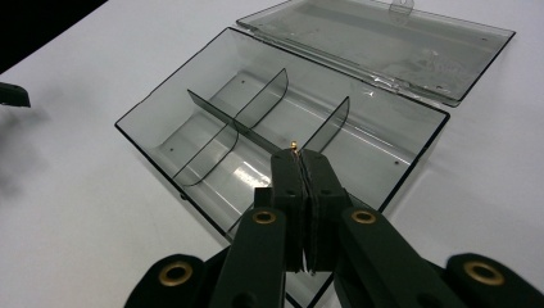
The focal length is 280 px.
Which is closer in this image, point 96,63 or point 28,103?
point 28,103

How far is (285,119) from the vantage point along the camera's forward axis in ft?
0.726

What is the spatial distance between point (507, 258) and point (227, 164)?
0.177 m

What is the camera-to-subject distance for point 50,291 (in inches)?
7.71

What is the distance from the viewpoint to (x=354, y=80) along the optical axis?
0.175 metres

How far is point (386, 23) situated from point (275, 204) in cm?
24.2

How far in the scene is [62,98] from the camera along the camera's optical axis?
323 mm

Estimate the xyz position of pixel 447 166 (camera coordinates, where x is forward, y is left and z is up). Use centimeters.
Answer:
(17.5, -11.1, -0.8)

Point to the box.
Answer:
(212, 137)

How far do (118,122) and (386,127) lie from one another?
0.190 m

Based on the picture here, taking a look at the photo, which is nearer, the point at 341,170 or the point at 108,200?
the point at 341,170

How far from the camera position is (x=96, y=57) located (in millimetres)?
353

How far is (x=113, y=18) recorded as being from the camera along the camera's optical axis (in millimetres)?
399

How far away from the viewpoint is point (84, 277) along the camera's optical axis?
0.195 meters

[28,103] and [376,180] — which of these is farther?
[28,103]

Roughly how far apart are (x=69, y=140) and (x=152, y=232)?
0.157 m

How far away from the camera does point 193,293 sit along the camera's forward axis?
51 millimetres

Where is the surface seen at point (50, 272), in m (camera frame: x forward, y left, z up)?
(0.204, 0.163, -0.088)
